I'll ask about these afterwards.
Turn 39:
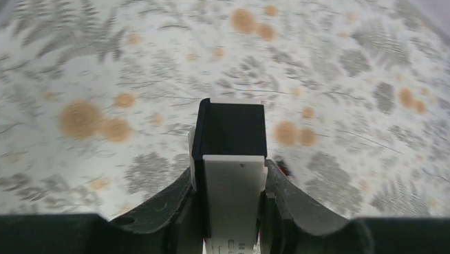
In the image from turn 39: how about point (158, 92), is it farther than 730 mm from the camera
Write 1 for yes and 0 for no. 0
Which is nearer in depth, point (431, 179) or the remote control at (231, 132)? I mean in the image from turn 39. the remote control at (231, 132)
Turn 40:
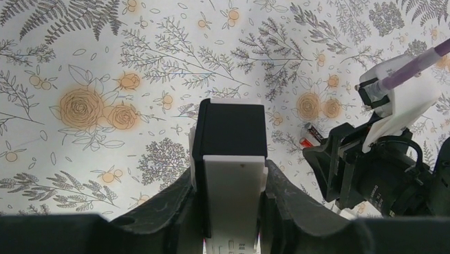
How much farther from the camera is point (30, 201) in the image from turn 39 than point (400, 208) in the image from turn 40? 92 mm
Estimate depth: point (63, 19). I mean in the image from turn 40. 302 mm
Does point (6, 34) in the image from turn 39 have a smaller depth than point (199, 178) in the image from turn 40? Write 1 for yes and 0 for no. 0
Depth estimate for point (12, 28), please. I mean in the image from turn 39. 344 mm
